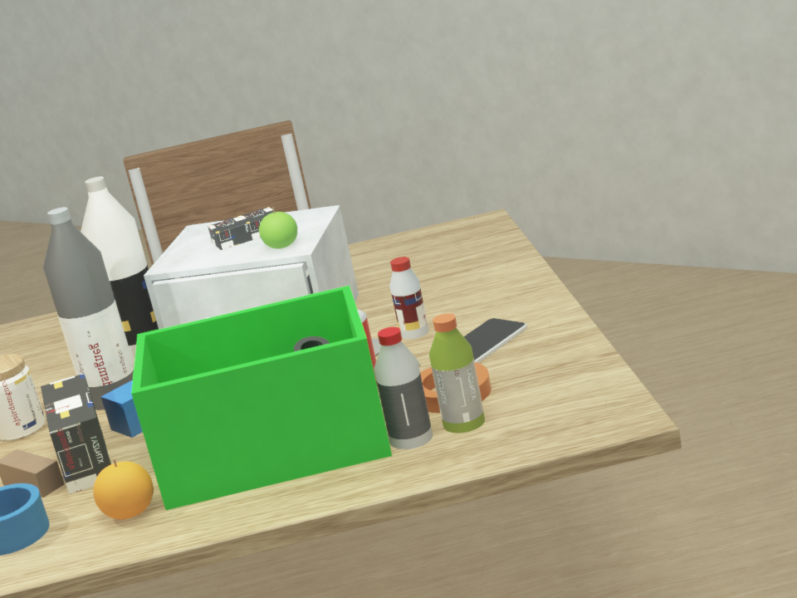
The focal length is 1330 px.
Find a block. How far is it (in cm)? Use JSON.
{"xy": [31, 471], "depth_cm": 180.7}
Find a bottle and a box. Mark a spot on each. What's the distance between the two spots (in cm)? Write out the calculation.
Bottle: at (408, 300), depth ≈ 205.0 cm
Box: at (237, 229), depth ≈ 213.6 cm
Gap in the image plane ≈ 29.5 cm
Depth gap = 213.6 - 205.0 = 8.6 cm
Straight-line distance = sqrt(gap in the image plane^2 + depth gap^2) = sqrt(29.5^2 + 8.6^2) = 30.7 cm
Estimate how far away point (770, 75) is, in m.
3.753
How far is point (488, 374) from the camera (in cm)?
185.1
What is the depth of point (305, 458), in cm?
171.8
